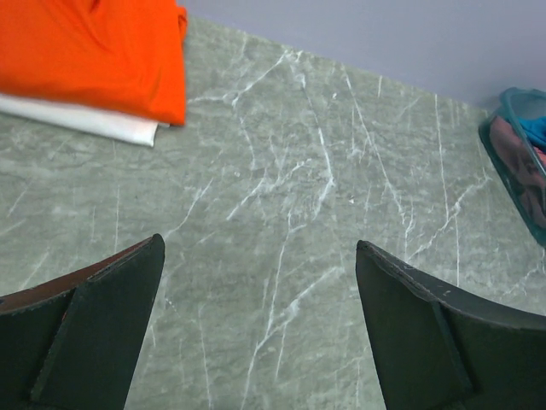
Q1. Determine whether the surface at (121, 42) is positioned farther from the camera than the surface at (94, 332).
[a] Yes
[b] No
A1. [a]

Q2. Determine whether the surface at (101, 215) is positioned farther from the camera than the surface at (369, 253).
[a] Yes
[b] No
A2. [a]

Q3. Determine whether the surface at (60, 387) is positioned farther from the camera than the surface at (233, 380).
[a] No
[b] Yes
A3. [a]

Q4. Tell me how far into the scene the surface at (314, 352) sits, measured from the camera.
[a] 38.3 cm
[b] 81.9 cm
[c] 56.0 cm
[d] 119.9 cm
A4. [a]

